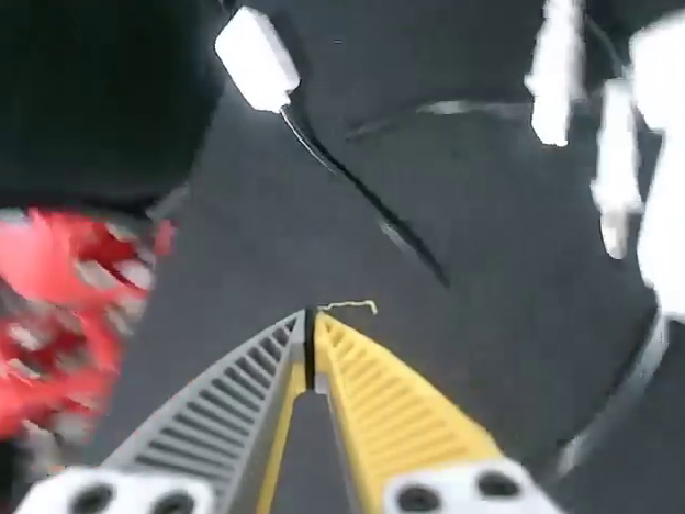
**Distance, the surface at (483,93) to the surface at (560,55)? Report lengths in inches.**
It comes to 1.3 in.

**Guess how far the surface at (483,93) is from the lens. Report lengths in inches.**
8.7 in or so.

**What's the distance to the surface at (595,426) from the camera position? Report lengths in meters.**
Estimated at 0.204 m.

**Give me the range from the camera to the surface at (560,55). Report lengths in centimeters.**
19.7 cm from the camera.

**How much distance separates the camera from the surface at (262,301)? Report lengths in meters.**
0.298 m, roughly.

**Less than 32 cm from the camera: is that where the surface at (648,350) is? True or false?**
true

